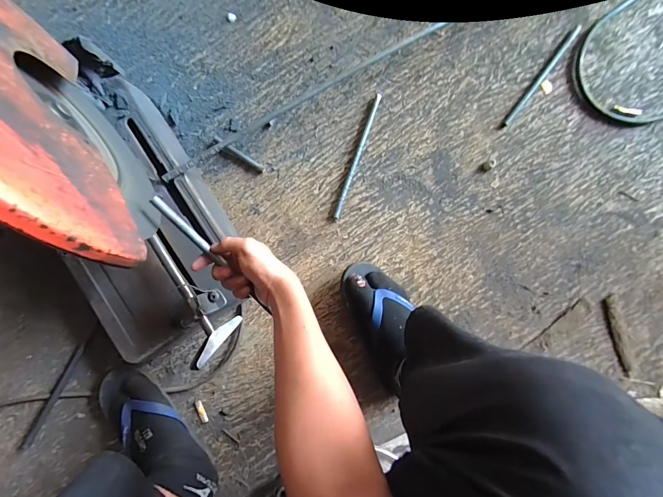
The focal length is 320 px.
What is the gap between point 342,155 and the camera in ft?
2.034

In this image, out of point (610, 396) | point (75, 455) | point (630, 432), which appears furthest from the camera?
point (75, 455)

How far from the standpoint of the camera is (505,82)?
0.626 m

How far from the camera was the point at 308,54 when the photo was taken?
0.629m

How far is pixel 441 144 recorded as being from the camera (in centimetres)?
62.2

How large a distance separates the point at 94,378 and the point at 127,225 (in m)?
0.467

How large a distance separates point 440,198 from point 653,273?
0.425 metres

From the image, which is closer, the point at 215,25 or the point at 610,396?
the point at 610,396

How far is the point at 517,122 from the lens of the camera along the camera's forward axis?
0.622 meters

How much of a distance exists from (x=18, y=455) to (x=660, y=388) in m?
1.173

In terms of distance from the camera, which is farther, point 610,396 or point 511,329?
point 511,329

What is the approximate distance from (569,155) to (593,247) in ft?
0.594

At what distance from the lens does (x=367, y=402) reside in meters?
0.599

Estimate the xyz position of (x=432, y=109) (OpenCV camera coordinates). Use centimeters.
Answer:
(19.8, -27.0, 62.3)

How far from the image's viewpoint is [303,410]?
0.289m

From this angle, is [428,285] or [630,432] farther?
[428,285]

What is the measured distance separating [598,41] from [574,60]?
6.4 centimetres

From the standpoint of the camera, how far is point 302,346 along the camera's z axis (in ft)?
1.094

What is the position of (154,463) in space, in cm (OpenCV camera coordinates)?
(-27.8, 33.7, 50.3)

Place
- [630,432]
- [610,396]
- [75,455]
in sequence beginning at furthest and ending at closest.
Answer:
[75,455] → [610,396] → [630,432]

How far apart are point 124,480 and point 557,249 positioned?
0.791m

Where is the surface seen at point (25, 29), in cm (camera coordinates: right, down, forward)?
(-33.2, -23.7, 34.7)

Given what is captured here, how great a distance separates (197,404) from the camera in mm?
591
